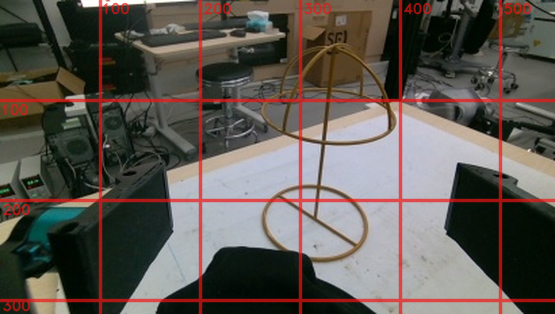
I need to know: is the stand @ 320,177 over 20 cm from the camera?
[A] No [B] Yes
B
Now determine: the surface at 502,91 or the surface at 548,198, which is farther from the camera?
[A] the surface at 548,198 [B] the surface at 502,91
B
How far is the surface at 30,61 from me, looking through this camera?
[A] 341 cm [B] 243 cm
B
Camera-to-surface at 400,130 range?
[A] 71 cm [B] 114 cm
A
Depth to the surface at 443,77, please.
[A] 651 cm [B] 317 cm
B
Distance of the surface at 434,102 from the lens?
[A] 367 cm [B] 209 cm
B
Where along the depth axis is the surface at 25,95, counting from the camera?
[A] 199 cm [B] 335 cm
A
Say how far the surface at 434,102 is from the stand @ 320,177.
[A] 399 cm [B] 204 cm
B
